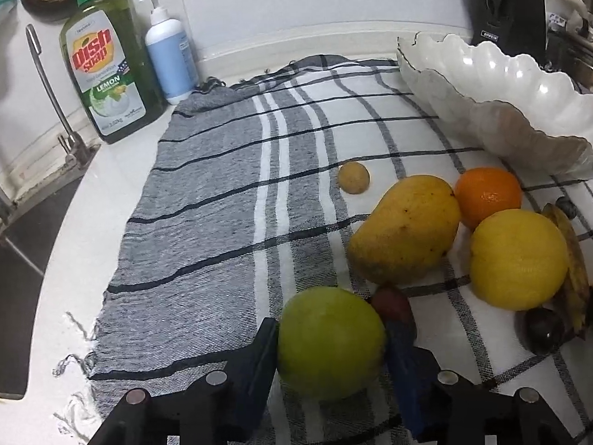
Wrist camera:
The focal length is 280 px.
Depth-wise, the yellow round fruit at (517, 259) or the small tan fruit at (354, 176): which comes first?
The yellow round fruit
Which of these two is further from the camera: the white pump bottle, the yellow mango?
The white pump bottle
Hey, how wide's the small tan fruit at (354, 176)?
0.02 m
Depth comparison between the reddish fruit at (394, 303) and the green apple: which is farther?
The reddish fruit
